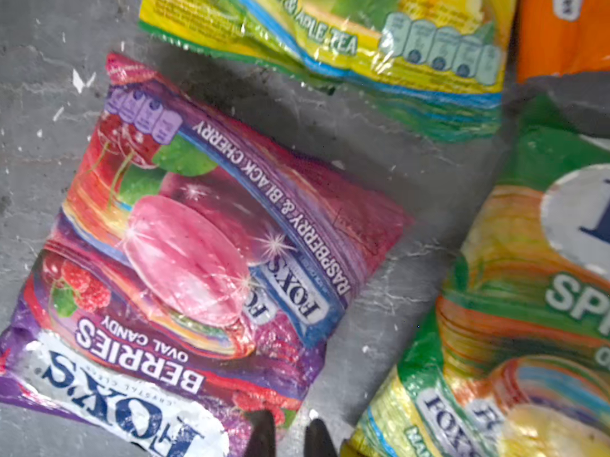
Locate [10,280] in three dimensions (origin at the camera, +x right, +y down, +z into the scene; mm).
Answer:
(-147, 24, 181)

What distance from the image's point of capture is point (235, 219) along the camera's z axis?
0.132m

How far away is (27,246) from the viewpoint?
17.9cm

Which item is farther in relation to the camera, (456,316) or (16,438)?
(16,438)

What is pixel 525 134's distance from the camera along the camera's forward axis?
0.461 feet

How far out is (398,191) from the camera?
0.160m

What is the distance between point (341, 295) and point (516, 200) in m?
0.070

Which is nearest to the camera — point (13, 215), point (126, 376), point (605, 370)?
point (605, 370)

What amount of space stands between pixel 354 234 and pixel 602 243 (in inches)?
3.04

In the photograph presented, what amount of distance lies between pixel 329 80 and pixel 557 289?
10.1cm

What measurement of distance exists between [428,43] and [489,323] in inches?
3.62

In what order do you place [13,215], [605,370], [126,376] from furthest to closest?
[13,215]
[126,376]
[605,370]

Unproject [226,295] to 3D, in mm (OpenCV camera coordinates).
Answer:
(-28, 22, 133)

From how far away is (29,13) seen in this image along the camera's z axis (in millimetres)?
168

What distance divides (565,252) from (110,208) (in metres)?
0.158

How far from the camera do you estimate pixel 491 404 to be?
0.424 ft

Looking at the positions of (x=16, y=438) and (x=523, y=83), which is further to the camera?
(x=16, y=438)

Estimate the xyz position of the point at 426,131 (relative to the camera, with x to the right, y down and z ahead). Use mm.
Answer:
(44, -33, 137)

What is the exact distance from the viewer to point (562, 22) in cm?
13.6

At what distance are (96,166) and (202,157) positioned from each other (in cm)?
4.3

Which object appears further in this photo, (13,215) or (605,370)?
(13,215)

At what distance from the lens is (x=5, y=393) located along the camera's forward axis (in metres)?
0.161

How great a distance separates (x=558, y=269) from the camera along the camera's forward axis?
0.124 metres
